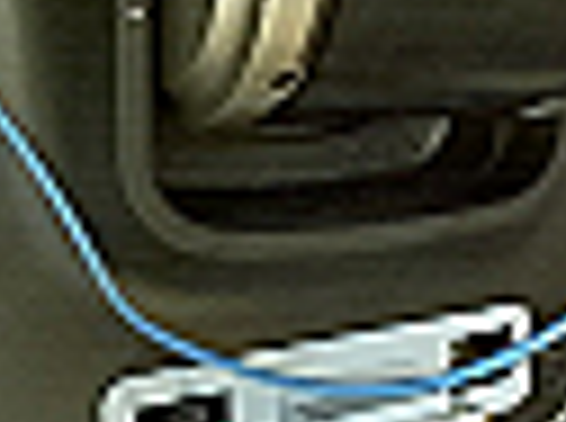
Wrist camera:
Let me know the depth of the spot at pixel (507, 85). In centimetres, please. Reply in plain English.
The depth of the spot at pixel (507, 85) is 28.1 cm.
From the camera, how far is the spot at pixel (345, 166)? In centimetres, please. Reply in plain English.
Seen from the camera, the spot at pixel (345, 166) lies at a depth of 38.0 cm.
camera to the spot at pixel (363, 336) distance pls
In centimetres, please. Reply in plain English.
The depth of the spot at pixel (363, 336) is 34.3 cm.
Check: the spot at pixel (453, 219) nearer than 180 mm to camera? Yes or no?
No
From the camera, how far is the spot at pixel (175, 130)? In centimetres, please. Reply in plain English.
The estimated depth of the spot at pixel (175, 130) from the camera is 33.6 cm.
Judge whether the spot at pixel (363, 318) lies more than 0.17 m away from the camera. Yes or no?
Yes
